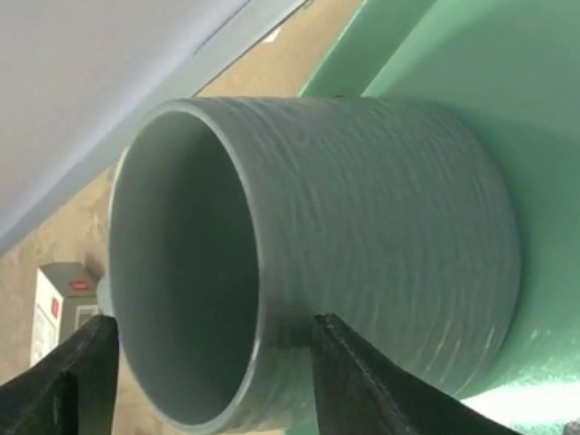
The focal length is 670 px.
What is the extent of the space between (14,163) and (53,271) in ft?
0.31

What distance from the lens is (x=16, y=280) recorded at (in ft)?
2.04

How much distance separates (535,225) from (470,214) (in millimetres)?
22

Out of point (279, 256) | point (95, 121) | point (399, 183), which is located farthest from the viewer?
point (95, 121)

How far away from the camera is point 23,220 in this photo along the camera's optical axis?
1.985 feet

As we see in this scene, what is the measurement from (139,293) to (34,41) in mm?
173

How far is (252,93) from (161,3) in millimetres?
58

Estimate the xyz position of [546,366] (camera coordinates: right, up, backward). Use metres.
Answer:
(0.069, -0.041, -0.188)

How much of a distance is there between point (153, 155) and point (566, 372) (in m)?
0.13

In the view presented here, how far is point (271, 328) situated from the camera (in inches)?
5.75

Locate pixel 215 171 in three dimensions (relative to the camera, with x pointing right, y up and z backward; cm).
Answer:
(-2.3, 1.4, -20.5)

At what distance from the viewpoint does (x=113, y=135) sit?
434 mm

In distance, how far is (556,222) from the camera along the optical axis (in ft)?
0.61

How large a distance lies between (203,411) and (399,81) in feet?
0.41

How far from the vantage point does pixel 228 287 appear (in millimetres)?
216

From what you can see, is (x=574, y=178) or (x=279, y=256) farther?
(x=574, y=178)

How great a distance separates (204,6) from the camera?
0.32 metres

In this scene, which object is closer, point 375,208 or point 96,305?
point 375,208

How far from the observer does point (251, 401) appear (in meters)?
0.15

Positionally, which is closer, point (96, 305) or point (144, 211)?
point (144, 211)

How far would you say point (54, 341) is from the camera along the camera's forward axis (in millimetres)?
427

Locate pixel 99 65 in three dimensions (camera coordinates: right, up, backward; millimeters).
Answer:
(-102, 81, -354)

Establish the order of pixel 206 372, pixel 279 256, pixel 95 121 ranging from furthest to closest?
pixel 95 121, pixel 206 372, pixel 279 256
